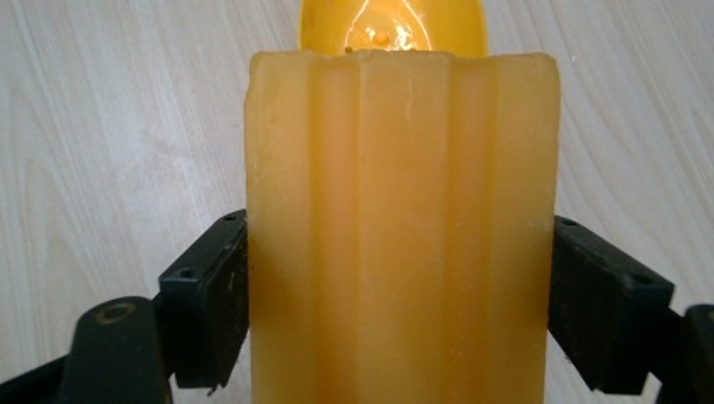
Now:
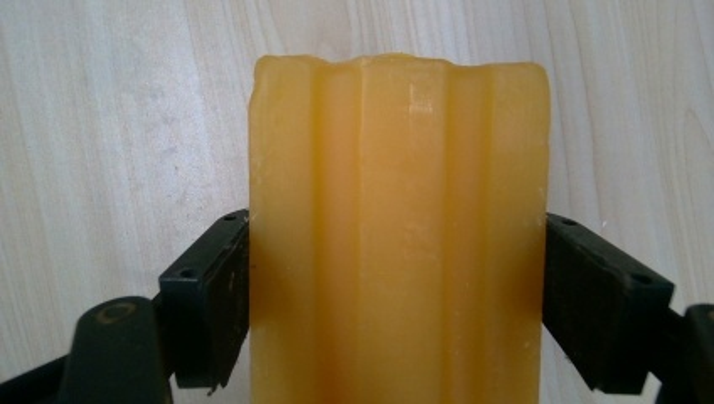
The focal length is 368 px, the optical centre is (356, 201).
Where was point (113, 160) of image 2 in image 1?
[155, 59]
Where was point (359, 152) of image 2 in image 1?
moved
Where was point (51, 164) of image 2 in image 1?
[103, 68]
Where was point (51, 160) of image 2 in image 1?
[103, 65]
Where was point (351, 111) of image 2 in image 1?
moved
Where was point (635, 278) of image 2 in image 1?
on the gripper
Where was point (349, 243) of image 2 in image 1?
moved
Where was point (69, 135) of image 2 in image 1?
[117, 44]
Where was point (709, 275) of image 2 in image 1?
[671, 88]
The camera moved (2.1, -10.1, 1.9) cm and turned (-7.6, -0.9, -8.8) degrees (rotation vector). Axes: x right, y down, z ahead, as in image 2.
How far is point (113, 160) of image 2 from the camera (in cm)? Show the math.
In image 1: (155, 59)
Lens distortion: small
Corrected for the turn = (155, 59) rotated by (7.6, 0.9, 8.8) degrees = (178, -30)
Shift in y = -30 − 160 = -190 px
Pixels from centre = -30 − 201 = -231 px
Depth = (focal length × move down − pixels from centre × move ahead) ÷ shift = (368 × (-10.1) − (-231) × 1.9) ÷ (-190) = (-3716.8 − (-438.9)) ÷ (-190) = -3277.9 ÷ (-190) = 17.3 cm
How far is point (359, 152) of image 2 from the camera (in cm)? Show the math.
In image 1: it moved, so can't triangulate
Depth ≈ 7.6 cm
